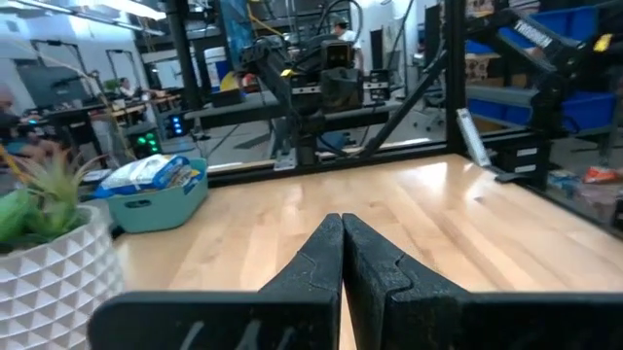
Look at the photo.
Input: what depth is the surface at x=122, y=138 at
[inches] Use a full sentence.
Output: The surface at x=122, y=138 is at a depth of 171.4 inches.
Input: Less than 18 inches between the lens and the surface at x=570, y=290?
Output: yes
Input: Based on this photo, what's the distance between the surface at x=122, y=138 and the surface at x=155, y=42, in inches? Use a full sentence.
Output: The surface at x=122, y=138 and the surface at x=155, y=42 are 57.4 inches apart.
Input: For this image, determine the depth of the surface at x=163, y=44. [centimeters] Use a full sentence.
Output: From the lens, the surface at x=163, y=44 is about 451.0 centimeters away.
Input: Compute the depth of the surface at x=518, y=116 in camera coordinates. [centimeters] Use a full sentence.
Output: Along the camera's viewing axis, the surface at x=518, y=116 is 267.2 centimeters out.
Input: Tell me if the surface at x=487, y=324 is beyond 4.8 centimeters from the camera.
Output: no
